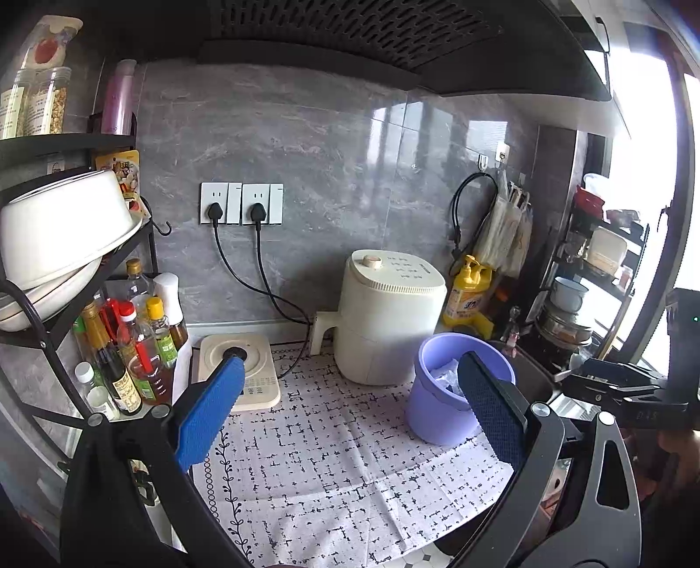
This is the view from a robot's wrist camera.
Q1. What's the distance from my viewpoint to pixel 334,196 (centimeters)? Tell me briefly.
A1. The depth of pixel 334,196 is 58 centimeters.

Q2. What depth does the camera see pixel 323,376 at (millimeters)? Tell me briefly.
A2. The distance between the lens and pixel 323,376 is 581 millimeters.

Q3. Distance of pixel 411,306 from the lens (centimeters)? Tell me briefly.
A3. Seen from the camera, pixel 411,306 lies at a depth of 49 centimeters.

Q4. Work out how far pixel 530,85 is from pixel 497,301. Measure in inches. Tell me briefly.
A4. Pixel 497,301 lies at a distance from pixel 530,85 of about 30 inches.

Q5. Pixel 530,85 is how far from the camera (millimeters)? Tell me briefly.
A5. Pixel 530,85 lies at roughly 289 millimeters from the camera.

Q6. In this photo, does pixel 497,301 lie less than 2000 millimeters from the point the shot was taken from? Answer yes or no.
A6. yes

